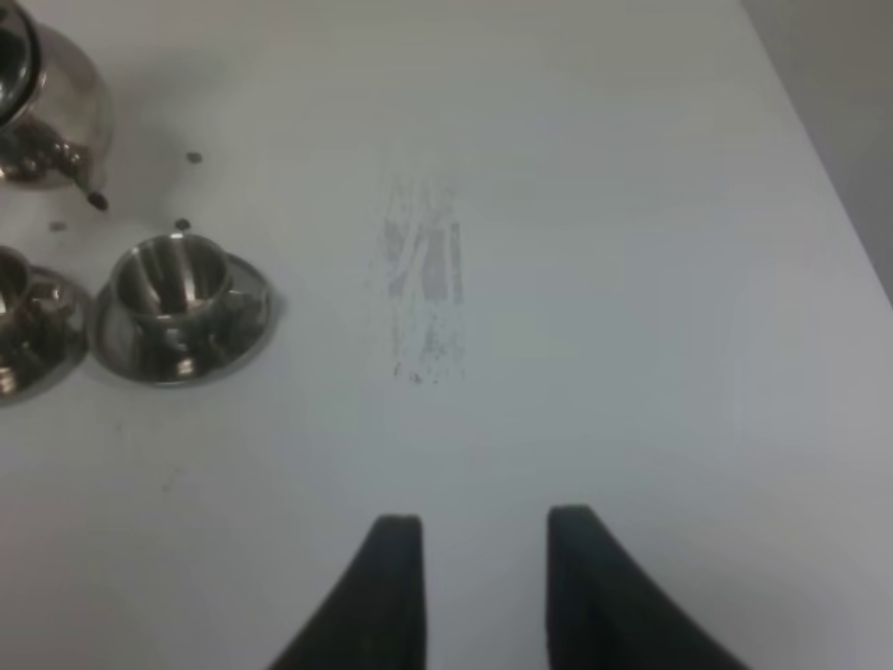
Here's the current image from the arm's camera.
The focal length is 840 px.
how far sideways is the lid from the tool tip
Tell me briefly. 7.3 inches left or so.
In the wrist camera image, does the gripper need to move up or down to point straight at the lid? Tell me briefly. The answer is up.
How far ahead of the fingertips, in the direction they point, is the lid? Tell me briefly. 11.3 inches in the pointing direction.
